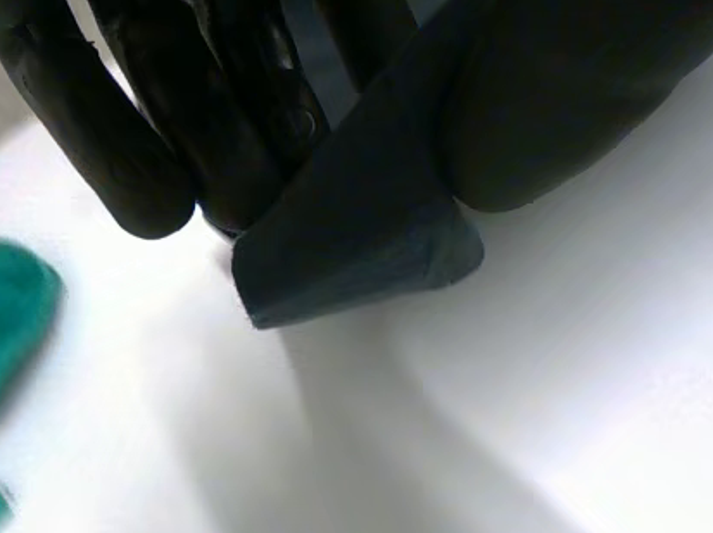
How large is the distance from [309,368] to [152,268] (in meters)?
0.132

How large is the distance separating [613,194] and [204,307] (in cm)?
20.0

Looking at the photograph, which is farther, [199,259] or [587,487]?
[199,259]

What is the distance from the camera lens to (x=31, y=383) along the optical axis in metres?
0.345

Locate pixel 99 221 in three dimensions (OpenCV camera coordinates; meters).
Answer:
(-0.167, -0.029, 0.430)

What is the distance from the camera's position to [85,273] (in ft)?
1.298

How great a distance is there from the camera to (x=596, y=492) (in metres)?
0.222

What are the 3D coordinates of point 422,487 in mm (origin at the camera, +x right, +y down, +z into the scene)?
(22, 77, 242)

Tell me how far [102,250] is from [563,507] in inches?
11.78

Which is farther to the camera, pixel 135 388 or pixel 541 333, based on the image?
pixel 135 388

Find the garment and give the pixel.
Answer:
(358,240)

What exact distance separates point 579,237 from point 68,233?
1.045 ft

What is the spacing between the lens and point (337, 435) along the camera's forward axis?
26.9cm

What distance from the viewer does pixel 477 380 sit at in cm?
26.1

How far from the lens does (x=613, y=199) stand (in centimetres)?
29.1

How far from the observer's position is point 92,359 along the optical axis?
34.4cm

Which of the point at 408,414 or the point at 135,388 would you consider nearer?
the point at 408,414

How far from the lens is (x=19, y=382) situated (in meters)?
0.348
